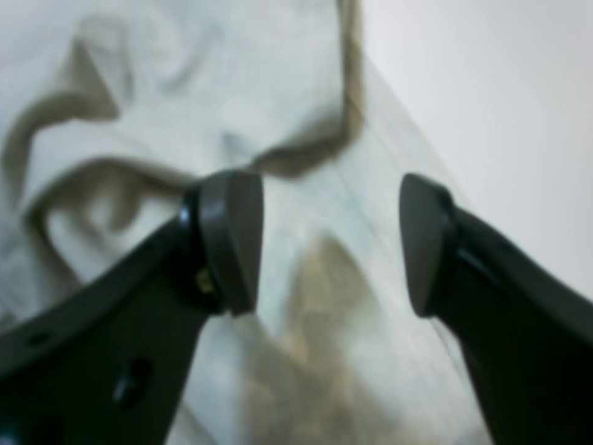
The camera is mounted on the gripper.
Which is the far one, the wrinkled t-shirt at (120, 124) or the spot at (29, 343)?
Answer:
The wrinkled t-shirt at (120, 124)
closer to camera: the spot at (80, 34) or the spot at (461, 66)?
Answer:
The spot at (461, 66)
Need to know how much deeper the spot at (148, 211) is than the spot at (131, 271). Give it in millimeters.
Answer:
98 millimetres
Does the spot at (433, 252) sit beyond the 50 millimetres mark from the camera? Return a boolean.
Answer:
True
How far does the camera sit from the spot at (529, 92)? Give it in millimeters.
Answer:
126 millimetres
